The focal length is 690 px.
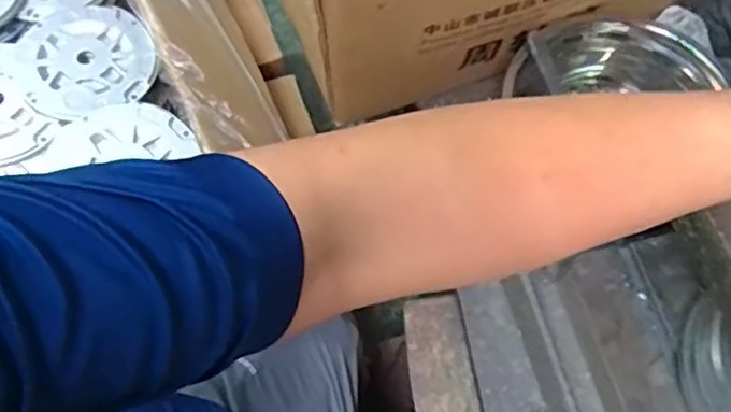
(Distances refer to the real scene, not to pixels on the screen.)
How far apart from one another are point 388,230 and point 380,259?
0.014 meters

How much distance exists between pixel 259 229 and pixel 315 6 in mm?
424

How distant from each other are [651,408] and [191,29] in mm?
537

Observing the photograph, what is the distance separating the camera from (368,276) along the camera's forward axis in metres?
0.299

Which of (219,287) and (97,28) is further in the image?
(97,28)

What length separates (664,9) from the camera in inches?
32.29

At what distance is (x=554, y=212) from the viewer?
1.001ft

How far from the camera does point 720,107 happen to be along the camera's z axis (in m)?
0.319

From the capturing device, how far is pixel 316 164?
293 millimetres

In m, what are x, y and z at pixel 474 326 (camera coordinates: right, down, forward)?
(0.104, 0.117, 0.676)

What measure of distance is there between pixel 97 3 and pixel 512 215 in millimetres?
577

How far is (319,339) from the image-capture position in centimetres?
67.3

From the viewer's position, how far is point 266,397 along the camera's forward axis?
622 mm

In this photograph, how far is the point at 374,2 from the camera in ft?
2.055

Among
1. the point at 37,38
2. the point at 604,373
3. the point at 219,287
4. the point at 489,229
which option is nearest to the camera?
the point at 219,287

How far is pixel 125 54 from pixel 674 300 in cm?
56.3

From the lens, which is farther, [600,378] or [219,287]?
[600,378]

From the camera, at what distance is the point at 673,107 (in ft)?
1.038

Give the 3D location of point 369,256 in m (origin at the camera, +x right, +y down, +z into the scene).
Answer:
(0.001, 0.022, 0.295)

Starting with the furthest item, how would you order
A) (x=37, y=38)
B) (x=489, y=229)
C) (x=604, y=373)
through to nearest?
(x=37, y=38) → (x=604, y=373) → (x=489, y=229)

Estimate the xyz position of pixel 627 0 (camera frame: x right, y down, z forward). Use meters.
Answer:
(0.275, -0.217, 0.757)

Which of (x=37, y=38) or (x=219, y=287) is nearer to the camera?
(x=219, y=287)

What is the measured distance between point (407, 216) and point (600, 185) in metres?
0.087
